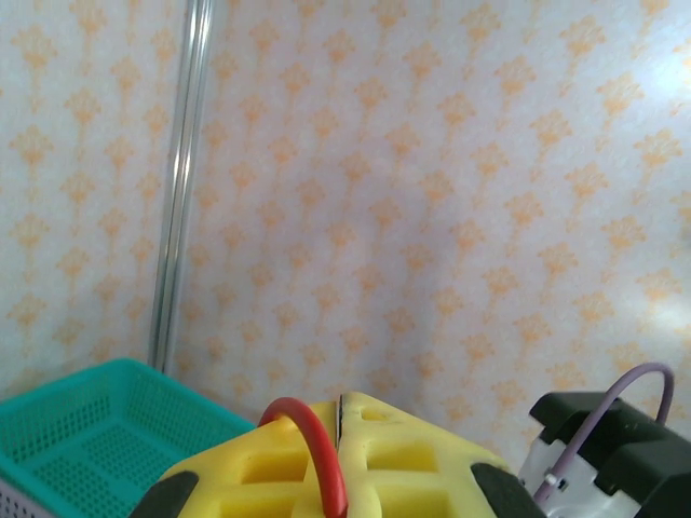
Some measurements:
Depth-wise, which is further back, the point at (316,92) or the point at (286,359)?
the point at (286,359)

Next, the distance between the point at (335,373) and the point at (374,57).
56.8 centimetres

Under 120 centimetres from the camera, the point at (435,303)? Yes or no?
yes

Camera-to-point at (374,57) range?
68.7 centimetres

Give the depth of the point at (83,77) relative to the camera.
60.3 centimetres

Where along the depth axis is the point at (635,99), counting from the camera?
58.5 centimetres

Please report the distance between the lens and the point at (335,373).
81.9 centimetres

